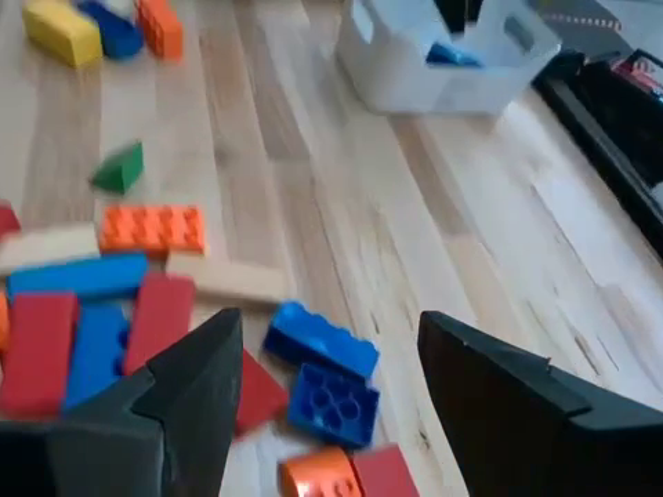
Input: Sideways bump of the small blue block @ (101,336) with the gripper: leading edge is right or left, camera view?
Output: Left.
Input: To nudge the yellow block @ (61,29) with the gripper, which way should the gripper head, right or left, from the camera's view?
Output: Left.
